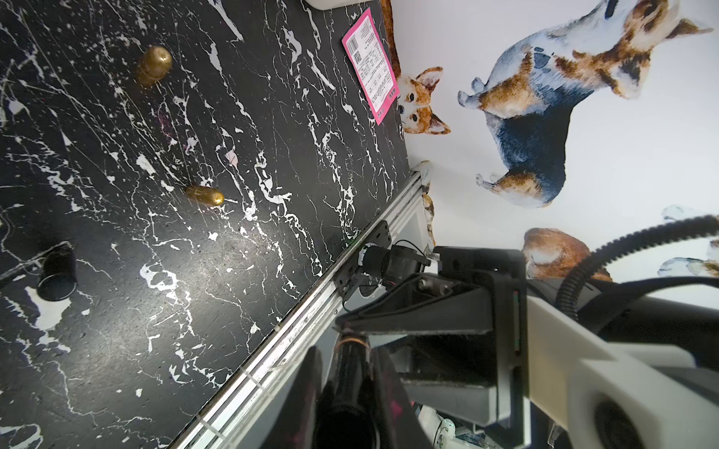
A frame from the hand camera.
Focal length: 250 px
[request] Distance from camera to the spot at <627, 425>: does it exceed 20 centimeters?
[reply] nope
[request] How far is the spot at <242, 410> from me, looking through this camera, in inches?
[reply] around 15.4 inches
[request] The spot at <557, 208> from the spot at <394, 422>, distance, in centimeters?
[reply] around 68.3 centimeters
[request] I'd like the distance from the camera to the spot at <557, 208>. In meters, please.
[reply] around 0.561 meters
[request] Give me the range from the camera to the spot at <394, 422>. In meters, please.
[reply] around 0.053 meters
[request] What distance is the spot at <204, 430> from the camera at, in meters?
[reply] around 0.356 meters
